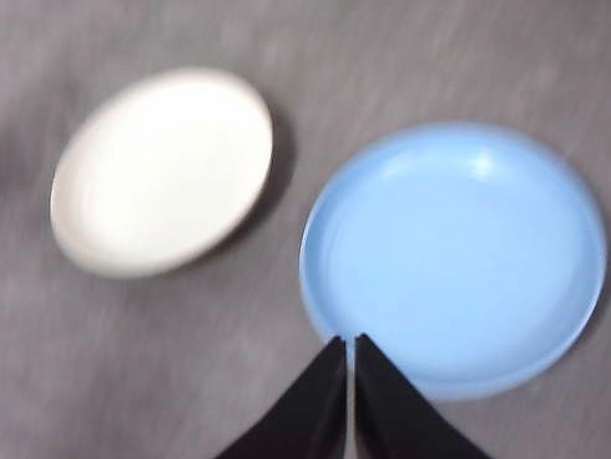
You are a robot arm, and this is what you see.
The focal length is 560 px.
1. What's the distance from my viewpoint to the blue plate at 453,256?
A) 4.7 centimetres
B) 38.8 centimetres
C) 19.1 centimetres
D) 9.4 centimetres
B
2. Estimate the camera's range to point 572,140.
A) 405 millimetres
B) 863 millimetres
A
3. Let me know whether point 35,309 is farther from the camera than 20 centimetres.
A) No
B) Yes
B
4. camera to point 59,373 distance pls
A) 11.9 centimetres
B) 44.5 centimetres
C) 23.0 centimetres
B
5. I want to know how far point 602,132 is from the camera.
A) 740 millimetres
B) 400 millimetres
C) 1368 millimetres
B
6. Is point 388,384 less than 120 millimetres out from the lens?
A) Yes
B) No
A
